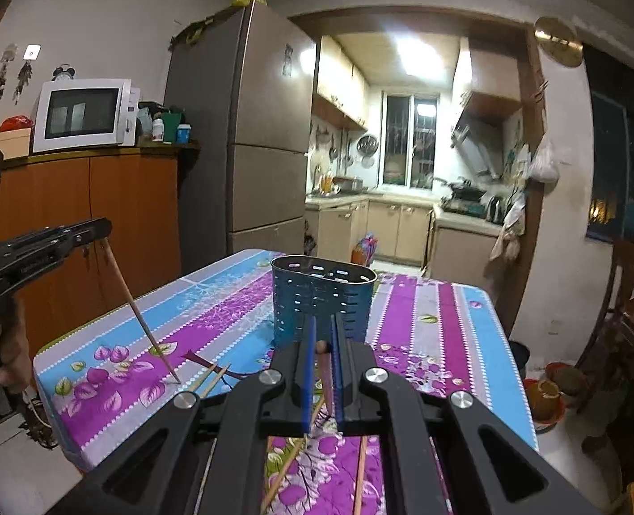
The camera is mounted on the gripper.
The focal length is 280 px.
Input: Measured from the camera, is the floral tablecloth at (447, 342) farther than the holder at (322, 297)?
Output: yes
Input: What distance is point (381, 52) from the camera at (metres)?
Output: roughly 2.150 metres
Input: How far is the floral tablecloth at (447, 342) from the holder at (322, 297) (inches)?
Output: roughly 10.5 inches
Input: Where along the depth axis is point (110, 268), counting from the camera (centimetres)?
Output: roughly 80.0 centimetres
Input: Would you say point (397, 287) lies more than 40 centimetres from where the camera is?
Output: yes
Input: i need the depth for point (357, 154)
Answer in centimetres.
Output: roughly 354.1 centimetres
